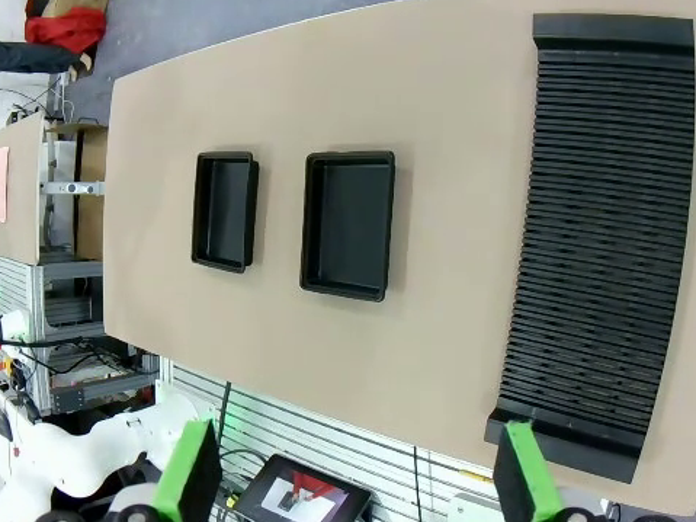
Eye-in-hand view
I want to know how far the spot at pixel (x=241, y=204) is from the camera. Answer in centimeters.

83.7

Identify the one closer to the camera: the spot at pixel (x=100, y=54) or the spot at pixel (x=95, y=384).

spot at pixel (x=95, y=384)

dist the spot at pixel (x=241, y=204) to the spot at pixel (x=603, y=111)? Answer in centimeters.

56.7

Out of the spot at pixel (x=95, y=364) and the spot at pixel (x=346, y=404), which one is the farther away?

spot at pixel (x=95, y=364)

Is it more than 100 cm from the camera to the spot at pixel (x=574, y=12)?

no

